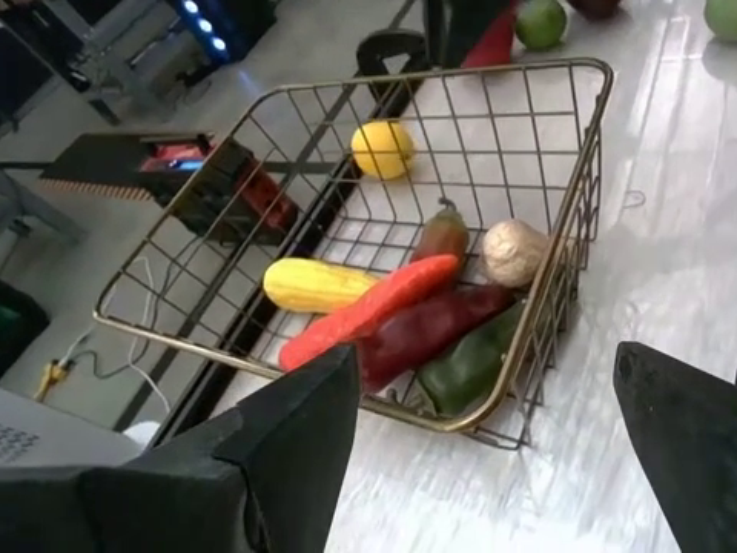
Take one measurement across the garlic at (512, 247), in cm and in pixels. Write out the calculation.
Real size: about 4.6 cm
Opposite edges: (496, 283), (524, 222)
Size in the image = sqrt((524 - 496)^2 + (283 - 222)^2) = 67 px
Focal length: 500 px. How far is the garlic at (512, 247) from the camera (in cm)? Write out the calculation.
Depth = focal length * real size / size in the image = 500 * 4.6 / 67 = 34.3 cm
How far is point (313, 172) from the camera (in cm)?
210.9
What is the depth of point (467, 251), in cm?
39.4
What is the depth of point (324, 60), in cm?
279.0
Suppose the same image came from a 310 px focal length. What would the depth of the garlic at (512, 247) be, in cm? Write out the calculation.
Depth = focal length * real size / size in the image = 310 * 4.6 / 67 = 21.3 cm
